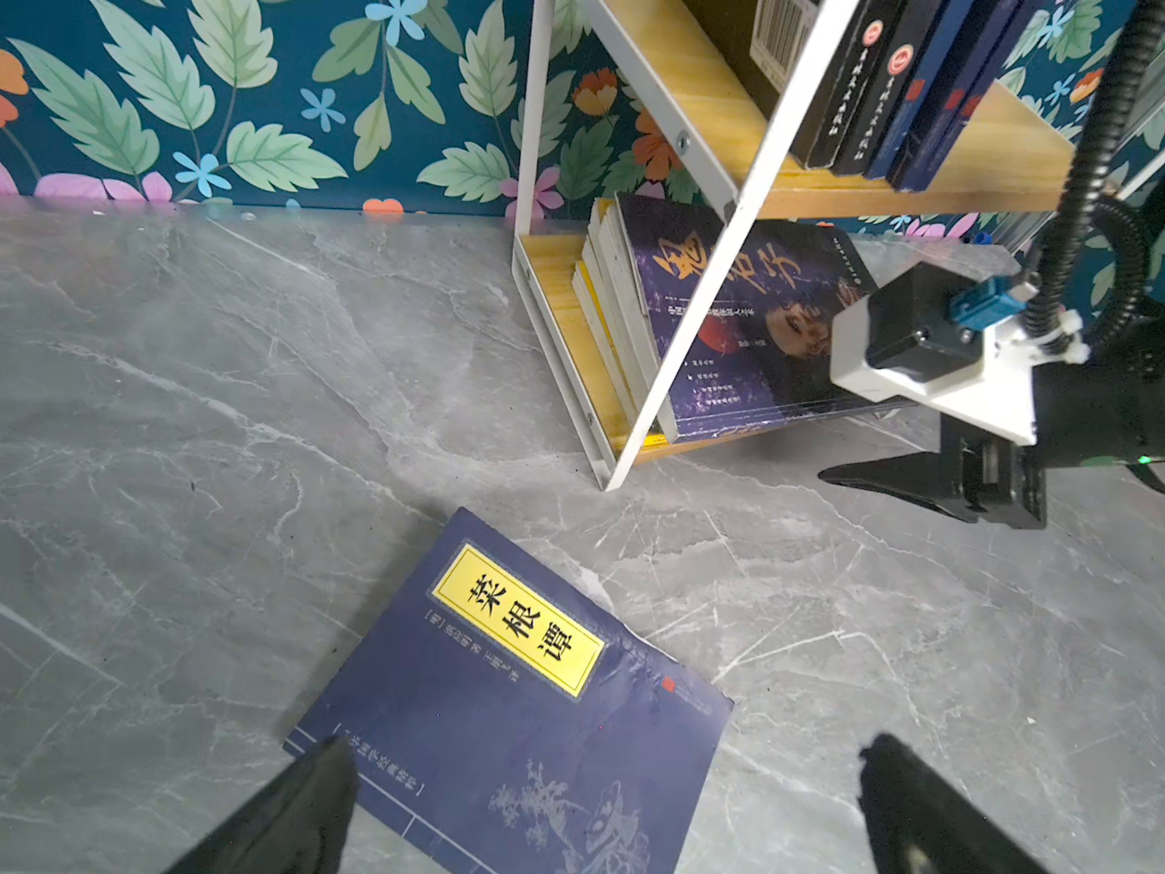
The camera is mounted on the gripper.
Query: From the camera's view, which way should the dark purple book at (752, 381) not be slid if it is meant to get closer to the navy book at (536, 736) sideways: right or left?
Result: right
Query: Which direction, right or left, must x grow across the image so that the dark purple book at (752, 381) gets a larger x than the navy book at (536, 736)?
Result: right
